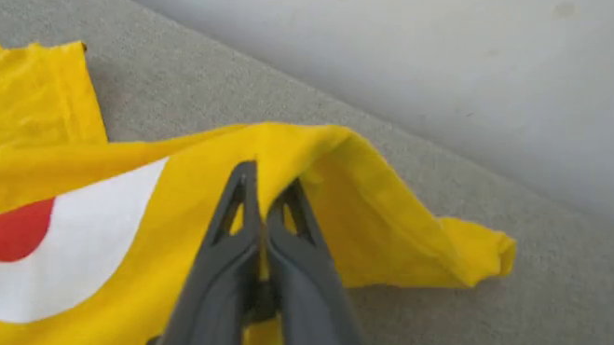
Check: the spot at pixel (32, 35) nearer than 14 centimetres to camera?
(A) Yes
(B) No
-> B
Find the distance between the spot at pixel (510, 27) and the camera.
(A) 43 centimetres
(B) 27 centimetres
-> B
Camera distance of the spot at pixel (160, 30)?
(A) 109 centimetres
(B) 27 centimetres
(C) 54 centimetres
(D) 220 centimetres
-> B
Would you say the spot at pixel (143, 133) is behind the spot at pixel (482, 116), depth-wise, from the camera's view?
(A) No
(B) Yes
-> A
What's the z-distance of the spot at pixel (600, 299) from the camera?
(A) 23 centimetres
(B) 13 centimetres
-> A
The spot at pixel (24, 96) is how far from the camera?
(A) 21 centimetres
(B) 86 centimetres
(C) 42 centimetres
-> A
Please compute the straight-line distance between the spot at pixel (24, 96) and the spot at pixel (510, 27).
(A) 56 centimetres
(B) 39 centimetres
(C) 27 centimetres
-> C
